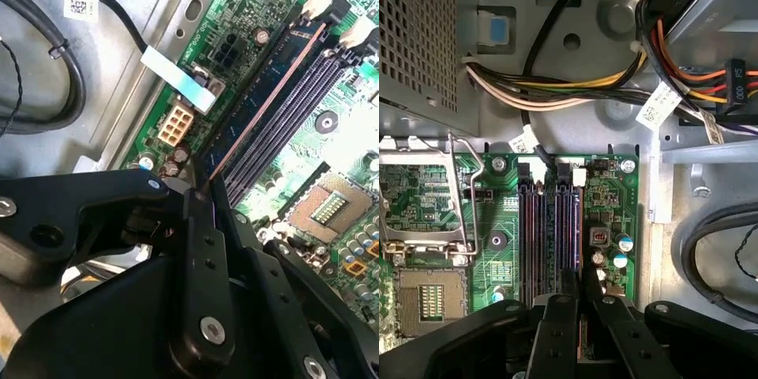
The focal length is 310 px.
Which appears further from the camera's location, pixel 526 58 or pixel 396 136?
pixel 526 58

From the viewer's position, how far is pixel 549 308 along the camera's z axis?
0.368ft

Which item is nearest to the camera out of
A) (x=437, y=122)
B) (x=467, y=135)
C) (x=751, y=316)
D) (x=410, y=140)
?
(x=437, y=122)

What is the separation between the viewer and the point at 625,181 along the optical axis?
0.583ft

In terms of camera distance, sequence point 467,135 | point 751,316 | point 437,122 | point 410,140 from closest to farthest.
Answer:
point 437,122
point 410,140
point 467,135
point 751,316

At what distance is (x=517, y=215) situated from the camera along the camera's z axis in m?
0.17

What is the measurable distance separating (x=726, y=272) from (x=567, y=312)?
0.444 ft

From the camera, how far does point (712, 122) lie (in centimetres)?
14.8

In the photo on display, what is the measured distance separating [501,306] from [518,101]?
0.10 m

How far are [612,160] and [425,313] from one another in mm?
139

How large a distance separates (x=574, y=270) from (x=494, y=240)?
0.157 feet

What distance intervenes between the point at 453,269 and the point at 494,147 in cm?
7.4

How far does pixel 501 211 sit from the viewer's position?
0.17 meters

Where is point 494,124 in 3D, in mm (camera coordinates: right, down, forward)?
(-43, -38, 180)

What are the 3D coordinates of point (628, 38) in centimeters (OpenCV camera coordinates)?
(3.4, -8.7, 18.2)

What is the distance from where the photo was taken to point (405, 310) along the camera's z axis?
175mm

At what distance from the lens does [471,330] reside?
92mm

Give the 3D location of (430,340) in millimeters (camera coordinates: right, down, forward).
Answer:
(-39, 43, 86)

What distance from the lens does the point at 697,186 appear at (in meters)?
0.17

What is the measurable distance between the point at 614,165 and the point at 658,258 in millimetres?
67

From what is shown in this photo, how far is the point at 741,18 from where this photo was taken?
0.371ft

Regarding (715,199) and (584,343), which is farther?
(715,199)
